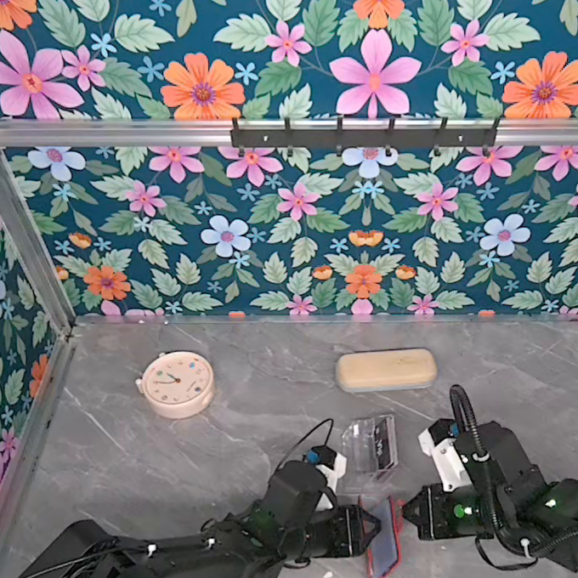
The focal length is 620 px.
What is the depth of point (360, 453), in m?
1.033
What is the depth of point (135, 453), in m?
1.051
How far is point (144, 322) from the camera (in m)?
1.255
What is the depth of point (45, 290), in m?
1.194
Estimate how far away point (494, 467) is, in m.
0.663
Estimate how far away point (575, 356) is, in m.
1.178
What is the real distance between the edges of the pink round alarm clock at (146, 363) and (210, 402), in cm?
15.2
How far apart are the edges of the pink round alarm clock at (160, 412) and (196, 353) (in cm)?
12.6
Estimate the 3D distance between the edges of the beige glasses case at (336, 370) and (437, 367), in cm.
17.7
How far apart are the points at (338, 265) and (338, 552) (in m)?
0.572
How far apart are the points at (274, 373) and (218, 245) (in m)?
0.257
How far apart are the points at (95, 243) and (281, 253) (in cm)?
33.8
